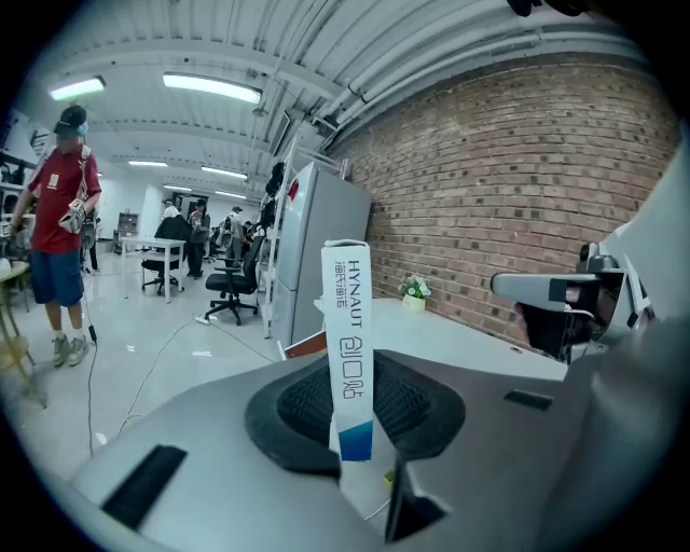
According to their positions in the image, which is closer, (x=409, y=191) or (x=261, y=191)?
(x=409, y=191)

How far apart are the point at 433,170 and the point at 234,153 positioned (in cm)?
375.1

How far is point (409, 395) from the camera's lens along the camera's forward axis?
6.5 cm

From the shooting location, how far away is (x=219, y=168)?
278.0cm

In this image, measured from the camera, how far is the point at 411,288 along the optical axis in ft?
2.62

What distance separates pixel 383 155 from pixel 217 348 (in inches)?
87.65

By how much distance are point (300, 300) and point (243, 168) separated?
160.19 inches

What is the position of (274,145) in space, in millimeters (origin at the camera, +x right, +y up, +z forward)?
(-1167, 2097, 2101)

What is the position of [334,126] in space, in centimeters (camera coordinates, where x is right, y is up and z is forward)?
(-14.1, 179.2, 157.1)

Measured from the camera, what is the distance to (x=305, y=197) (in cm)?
94.1

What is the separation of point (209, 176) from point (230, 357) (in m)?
4.30

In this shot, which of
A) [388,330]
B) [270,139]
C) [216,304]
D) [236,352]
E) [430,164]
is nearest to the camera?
[388,330]

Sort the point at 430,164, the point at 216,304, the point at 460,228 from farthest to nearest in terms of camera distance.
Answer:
the point at 216,304, the point at 430,164, the point at 460,228

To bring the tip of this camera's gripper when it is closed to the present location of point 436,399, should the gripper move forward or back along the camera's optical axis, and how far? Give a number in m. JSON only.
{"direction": "back", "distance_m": 0.059}

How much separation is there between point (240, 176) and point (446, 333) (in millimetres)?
4660

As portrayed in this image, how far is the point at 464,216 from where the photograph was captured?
2.389ft

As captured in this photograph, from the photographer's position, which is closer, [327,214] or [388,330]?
[388,330]

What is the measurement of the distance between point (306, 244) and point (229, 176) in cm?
397.0

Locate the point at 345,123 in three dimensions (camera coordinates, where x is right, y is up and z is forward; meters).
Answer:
(-0.009, 1.709, 1.451)

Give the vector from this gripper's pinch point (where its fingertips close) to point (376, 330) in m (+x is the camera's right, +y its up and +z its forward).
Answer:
(0.097, -0.143, 0.431)

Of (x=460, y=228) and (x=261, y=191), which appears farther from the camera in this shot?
(x=261, y=191)

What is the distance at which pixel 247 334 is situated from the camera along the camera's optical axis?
56.98 inches

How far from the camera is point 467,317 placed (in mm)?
694

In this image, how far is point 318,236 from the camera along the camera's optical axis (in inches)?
41.15

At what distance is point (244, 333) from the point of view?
144.7 centimetres

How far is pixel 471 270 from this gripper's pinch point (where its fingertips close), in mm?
857

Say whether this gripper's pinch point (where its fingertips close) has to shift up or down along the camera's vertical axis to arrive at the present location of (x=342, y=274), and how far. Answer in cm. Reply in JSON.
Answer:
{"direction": "up", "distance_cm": 5.3}
